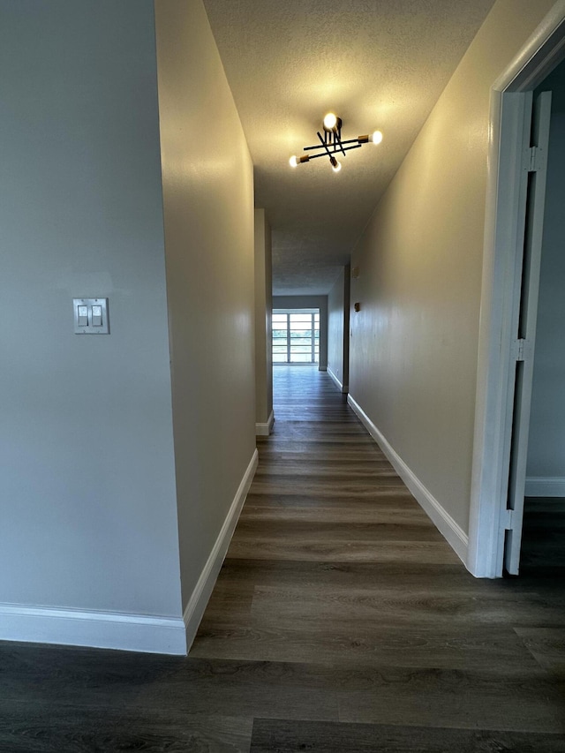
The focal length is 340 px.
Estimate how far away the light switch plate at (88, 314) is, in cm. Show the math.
Edges: (73, 316), (108, 316)
Actual size ~ 11.8 cm
Size in the image = 108 - 73 = 35 px
Depth = focal length * actual size / size in the image = 340 * 11.8 / 35 = 114.6 cm
